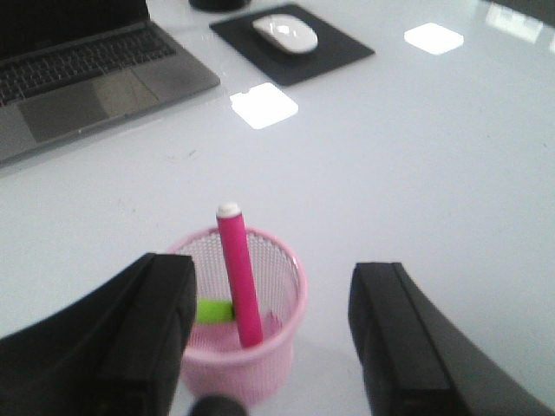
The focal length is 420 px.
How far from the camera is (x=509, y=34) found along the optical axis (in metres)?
0.640

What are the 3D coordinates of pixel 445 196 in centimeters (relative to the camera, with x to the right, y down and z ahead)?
(16.3, 0.7, 41.7)

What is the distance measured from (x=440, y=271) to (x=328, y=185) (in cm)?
13.0

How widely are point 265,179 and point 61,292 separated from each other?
0.202 m

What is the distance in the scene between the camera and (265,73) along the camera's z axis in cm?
55.1

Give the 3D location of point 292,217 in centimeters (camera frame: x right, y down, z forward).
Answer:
(1.3, 2.6, 39.4)

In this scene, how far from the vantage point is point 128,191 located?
409 millimetres

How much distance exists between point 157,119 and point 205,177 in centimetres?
11.0

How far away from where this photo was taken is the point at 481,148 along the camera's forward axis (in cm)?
46.5

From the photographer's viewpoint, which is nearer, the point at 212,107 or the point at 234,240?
the point at 234,240

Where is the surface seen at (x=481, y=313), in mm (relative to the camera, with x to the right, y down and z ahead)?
(159, 97, 334)

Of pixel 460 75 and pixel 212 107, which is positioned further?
pixel 460 75

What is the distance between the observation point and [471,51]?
0.604 m

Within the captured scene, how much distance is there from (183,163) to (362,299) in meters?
0.358

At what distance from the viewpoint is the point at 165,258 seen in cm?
10.9

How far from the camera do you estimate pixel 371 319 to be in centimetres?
9.4

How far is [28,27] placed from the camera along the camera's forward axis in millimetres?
545

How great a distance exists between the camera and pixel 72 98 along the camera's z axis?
1.604ft

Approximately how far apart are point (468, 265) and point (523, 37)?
1.458 ft

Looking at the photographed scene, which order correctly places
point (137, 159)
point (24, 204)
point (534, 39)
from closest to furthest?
point (24, 204)
point (137, 159)
point (534, 39)

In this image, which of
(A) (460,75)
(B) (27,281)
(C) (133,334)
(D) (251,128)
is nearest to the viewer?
(C) (133,334)

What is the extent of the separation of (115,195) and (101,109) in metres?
0.126

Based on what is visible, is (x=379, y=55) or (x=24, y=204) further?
(x=379, y=55)
